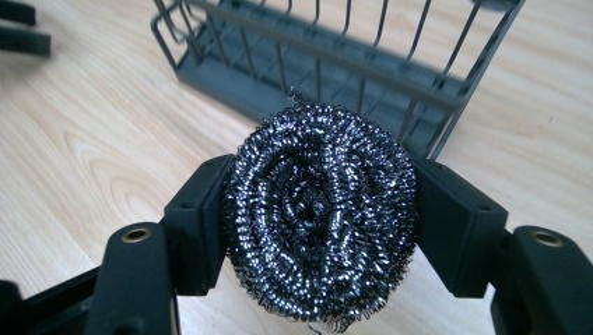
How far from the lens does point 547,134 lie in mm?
230

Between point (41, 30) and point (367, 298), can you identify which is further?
point (41, 30)

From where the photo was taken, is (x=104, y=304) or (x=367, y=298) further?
(x=367, y=298)

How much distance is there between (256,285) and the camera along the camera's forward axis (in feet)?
0.255

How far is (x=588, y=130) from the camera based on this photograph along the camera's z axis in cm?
22.9

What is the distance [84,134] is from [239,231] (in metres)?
0.259

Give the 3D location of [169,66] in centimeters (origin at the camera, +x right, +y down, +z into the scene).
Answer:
(-12.5, -10.1, 30.1)

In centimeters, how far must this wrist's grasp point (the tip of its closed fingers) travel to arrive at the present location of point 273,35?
11.2

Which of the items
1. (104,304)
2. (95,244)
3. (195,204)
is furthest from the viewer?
(95,244)

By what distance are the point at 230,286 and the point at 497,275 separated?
6.45 inches

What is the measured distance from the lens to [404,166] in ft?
0.281

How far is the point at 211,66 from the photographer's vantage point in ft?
0.882

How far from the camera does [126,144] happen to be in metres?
0.258

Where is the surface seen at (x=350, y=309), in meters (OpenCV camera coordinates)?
(0.014, 0.036, 0.076)

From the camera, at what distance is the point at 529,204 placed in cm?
20.5

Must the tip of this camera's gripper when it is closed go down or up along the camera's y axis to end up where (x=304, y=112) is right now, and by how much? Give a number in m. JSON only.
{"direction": "up", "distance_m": 0.022}

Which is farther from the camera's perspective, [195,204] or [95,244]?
[95,244]

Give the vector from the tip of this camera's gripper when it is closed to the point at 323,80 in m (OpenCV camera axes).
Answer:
(0.014, -0.077, 0.135)

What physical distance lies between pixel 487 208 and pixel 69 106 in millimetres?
345

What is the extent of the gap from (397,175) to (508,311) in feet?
0.128

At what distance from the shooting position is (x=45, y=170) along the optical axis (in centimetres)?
25.3

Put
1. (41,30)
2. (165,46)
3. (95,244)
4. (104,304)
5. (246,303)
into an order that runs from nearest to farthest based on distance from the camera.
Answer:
(104,304) → (246,303) → (95,244) → (165,46) → (41,30)

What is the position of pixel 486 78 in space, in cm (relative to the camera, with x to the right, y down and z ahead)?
(16.4, -7.7, 26.1)

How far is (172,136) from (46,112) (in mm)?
137

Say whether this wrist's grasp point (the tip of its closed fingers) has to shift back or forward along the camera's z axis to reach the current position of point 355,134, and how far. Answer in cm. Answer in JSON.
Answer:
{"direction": "back", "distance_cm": 2.7}

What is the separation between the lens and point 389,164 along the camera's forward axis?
85 millimetres
